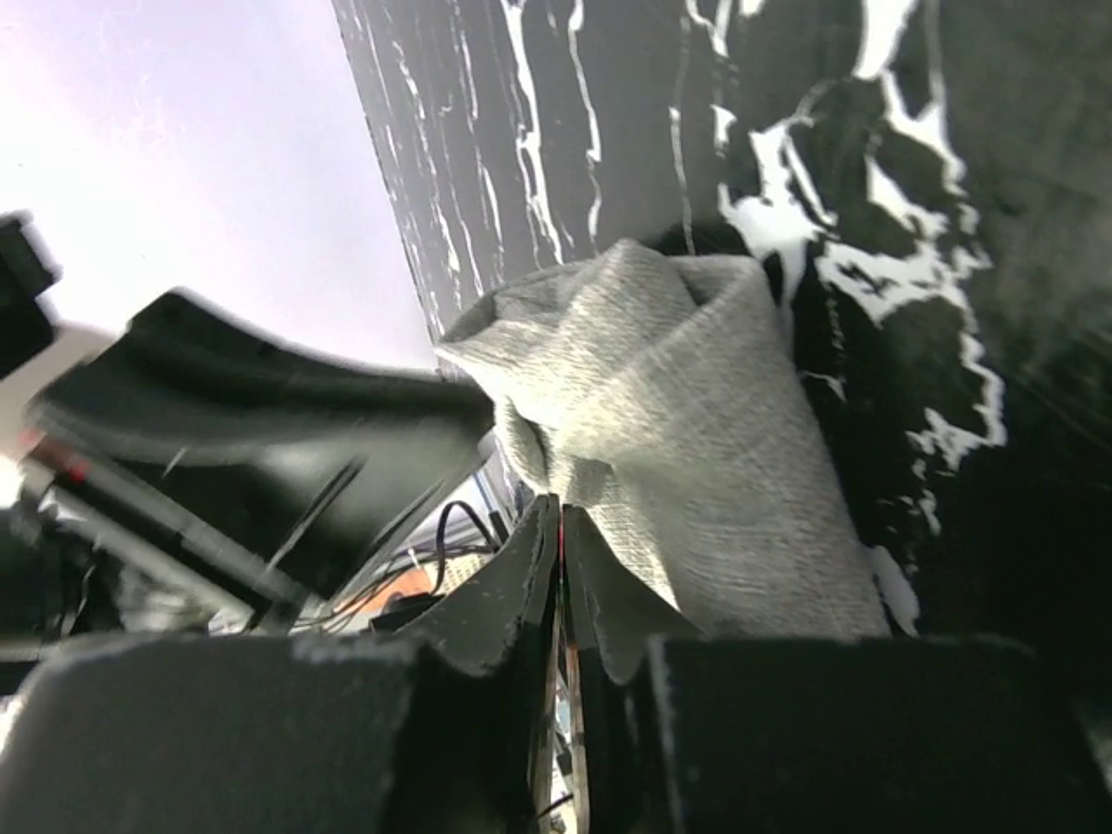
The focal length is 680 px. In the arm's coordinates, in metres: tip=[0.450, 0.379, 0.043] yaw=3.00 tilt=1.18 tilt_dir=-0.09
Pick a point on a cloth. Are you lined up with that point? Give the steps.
Cloth: at (635, 369)
Spot straight below the gripper: (680, 467)
Offset right in the picture ~ 0.011 m, ignoring height (the point only appears left of the landing spot because of the viewpoint)
Offset up in the picture ~ 0.055 m
Picture right, in the arm's axes = (cos(yaw), sin(yaw)) = (cos(3.00), sin(3.00)) = (-0.990, 0.141)
Picture up, in the arm's axes = (-sin(yaw), cos(yaw)) = (-0.141, -0.990)
Move = offset right * picture right + offset up * picture up = 0.011 * (-0.990, 0.141) + 0.055 * (-0.141, -0.990) = (-0.019, -0.053) m
Target = tip + move = (0.450, 0.379) + (-0.019, -0.053) = (0.431, 0.326) m
Distance to move = sqrt((-0.019)**2 + (-0.053)**2) = 0.056 m
Lined up (within 0.02 m)? 0.056 >= 0.02, so no
